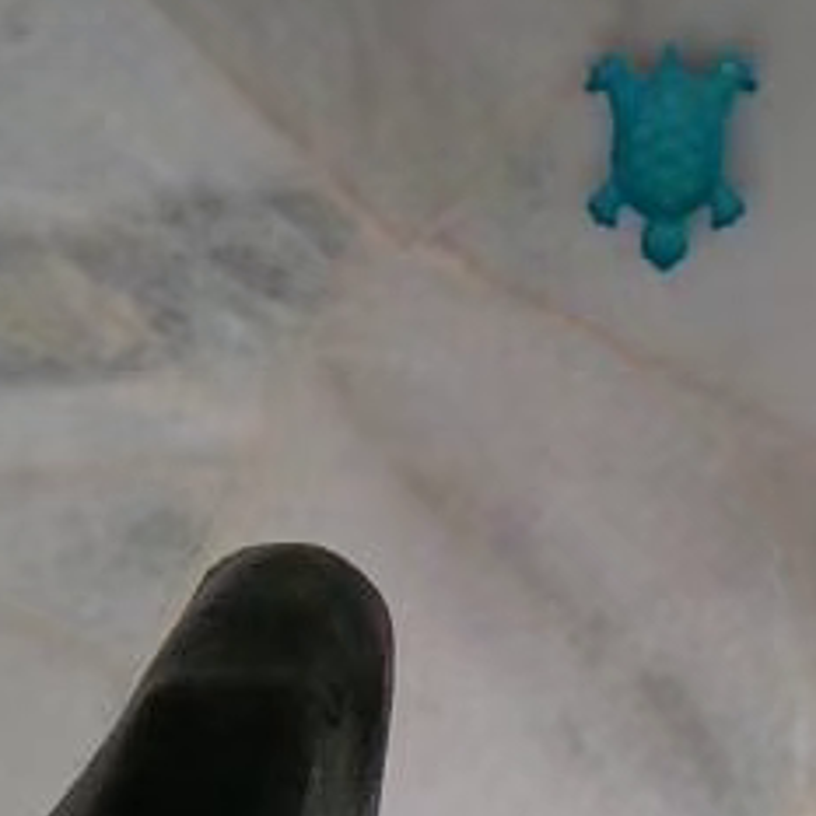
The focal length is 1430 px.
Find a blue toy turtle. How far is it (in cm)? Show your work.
Position in the image: (663, 148)
Opposite edges: (672, 47), (672, 267)
Span in pixels = 267 - 47 = 220 px
True span ≈ 9.2 cm
Distance = focal length · true span / span in pixels = 1430 · 9.2 / 220 = 59.8 cm
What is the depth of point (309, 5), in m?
0.632
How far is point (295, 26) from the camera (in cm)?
63.4
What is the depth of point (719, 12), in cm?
60.6
